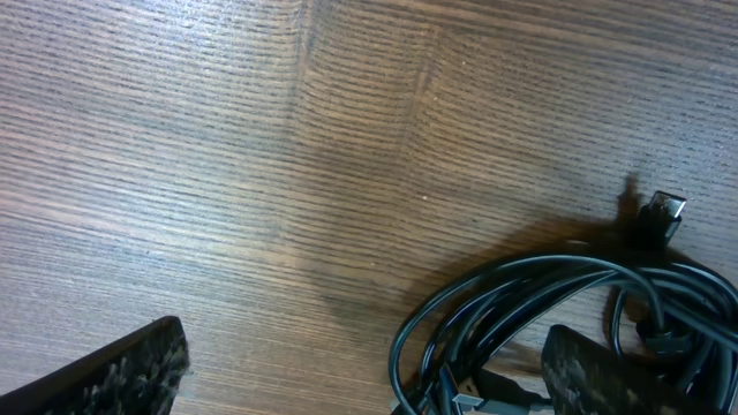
In this picture, the small dark plug located at (663, 210) is left of the gripper or right?
Right
If the end effector travels 90 mm straight along where it's pointed, does it stop short of the small dark plug located at (663, 210)? Yes or no?
No
tell me up or down in the wrist image to point at the small dark plug located at (663, 210)
Up
